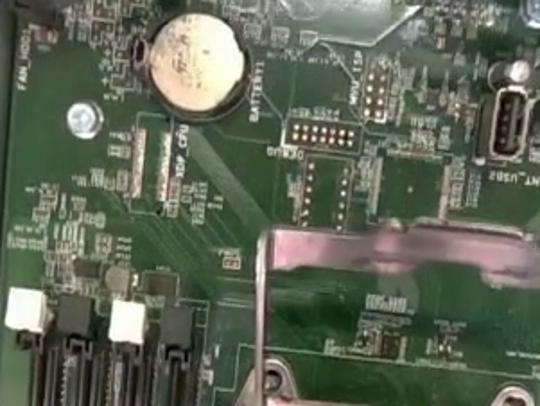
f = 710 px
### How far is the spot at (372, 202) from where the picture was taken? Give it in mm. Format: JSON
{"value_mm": 159}

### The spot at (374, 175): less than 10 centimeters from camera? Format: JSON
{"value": false}

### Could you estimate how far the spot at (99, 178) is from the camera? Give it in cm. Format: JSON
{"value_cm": 16.2}

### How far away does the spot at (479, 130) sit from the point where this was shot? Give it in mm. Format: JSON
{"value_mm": 156}

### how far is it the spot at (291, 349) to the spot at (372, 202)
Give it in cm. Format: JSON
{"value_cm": 3.8}

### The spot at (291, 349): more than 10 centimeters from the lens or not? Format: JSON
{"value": true}

